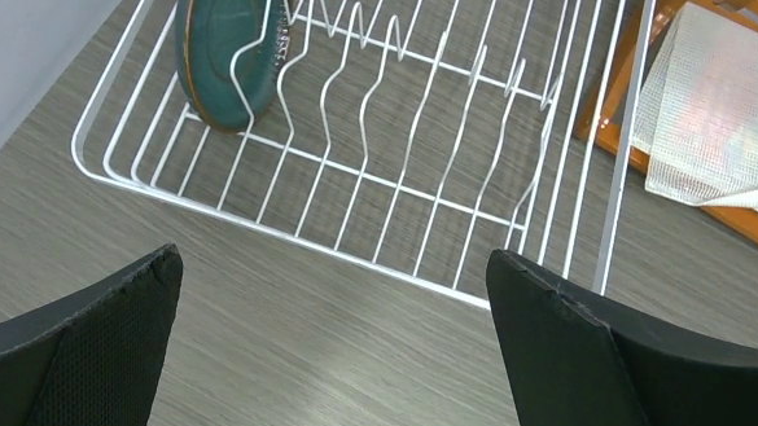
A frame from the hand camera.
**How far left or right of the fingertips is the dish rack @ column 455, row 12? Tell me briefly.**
Approximately 0.097 m to the right.

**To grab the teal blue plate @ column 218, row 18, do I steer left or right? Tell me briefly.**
Looks like left.

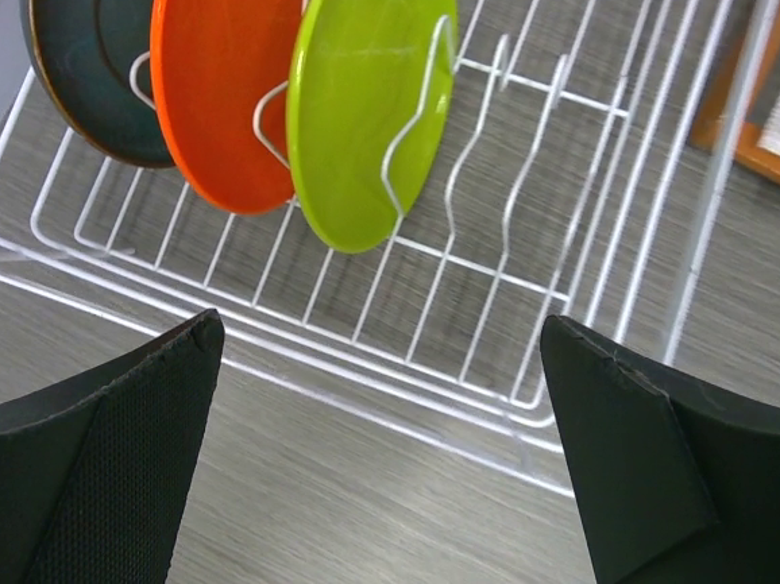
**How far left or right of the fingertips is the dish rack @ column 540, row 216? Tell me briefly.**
Approximately 0.088 m to the right.

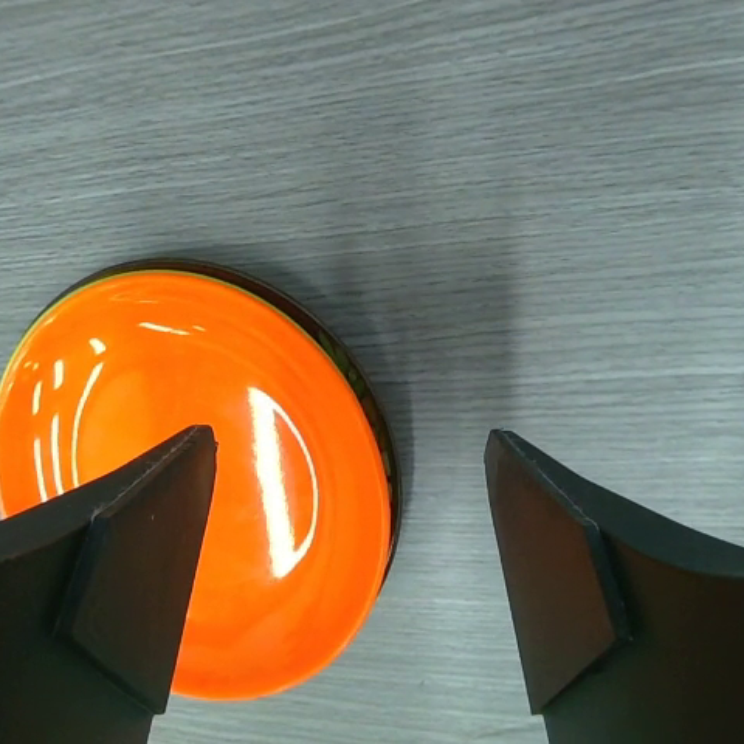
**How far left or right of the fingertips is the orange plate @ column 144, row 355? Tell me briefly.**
Approximately 0.071 m to the left.

